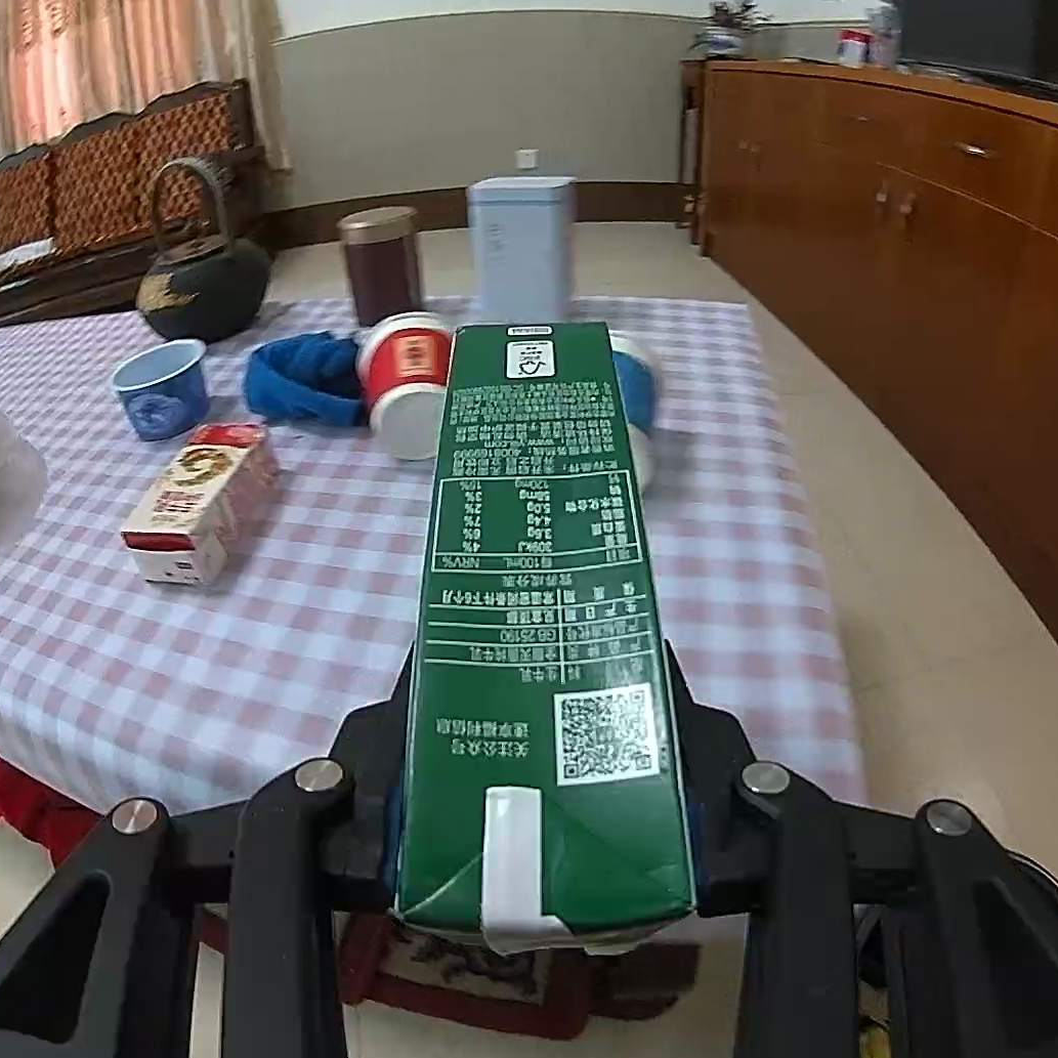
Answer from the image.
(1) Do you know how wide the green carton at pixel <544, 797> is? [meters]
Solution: Looks like 0.036 meters.
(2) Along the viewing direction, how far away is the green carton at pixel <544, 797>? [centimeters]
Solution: About 7.5 centimeters from the camera.
